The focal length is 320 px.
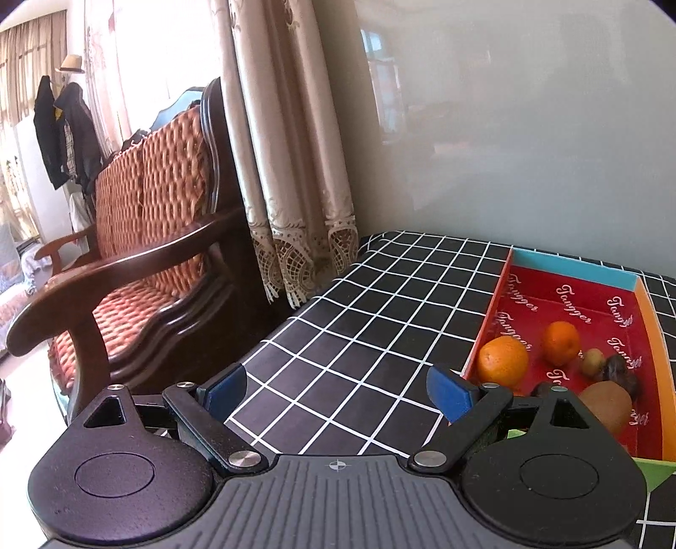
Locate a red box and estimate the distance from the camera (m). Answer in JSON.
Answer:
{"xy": [568, 301], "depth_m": 0.294}

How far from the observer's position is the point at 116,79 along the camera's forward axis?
1115mm

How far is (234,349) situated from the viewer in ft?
2.33

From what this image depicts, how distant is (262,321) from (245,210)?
0.26 meters

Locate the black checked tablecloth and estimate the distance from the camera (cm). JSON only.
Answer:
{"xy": [360, 321], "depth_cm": 34.6}

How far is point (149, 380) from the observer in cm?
54.6

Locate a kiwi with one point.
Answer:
[603, 405]

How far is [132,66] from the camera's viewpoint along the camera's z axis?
1.05 m

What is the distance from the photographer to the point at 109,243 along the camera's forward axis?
1323 millimetres

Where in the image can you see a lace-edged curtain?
[291,169]

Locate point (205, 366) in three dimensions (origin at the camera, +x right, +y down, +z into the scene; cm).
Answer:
(-29.5, 16.8, 65.3)

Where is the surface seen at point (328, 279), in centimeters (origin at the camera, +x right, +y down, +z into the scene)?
(-1.9, -2.4, 65.6)

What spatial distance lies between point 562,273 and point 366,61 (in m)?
0.48

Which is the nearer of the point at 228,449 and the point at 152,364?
the point at 228,449

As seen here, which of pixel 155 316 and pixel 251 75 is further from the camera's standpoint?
pixel 155 316

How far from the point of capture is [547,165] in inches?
14.81

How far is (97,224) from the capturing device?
149.1cm

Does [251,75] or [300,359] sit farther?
[251,75]

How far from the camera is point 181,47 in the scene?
818mm

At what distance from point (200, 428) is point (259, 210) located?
54.5 cm

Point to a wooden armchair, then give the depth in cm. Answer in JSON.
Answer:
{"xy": [143, 236], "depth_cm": 93.8}

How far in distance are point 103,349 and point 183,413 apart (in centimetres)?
55.6
